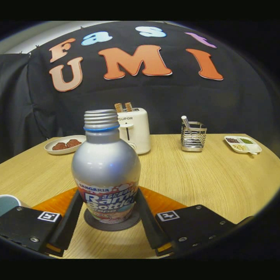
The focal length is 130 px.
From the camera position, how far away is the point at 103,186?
0.09m

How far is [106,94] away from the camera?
2.205 feet

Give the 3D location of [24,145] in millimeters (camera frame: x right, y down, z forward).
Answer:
(-886, 48, 664)

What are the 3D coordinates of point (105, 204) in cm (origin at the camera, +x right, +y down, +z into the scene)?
(-2.9, 7.2, 10.2)

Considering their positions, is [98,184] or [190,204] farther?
[190,204]

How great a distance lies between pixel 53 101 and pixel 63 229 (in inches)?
38.45

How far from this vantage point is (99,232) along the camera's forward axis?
0.445ft

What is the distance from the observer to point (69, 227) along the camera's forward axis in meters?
0.06

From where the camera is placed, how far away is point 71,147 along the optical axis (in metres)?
0.49

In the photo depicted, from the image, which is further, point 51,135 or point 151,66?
point 51,135

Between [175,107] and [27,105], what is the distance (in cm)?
106.6

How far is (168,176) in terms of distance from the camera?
0.29 metres

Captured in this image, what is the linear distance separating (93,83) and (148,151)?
1.877ft

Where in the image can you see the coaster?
[112, 224]

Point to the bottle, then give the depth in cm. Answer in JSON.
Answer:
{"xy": [106, 171], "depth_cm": 9.0}

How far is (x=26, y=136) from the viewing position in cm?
68.5

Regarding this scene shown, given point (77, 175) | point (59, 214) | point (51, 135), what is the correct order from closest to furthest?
point (59, 214), point (77, 175), point (51, 135)

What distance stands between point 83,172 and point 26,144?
1028 millimetres

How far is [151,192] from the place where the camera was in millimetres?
130
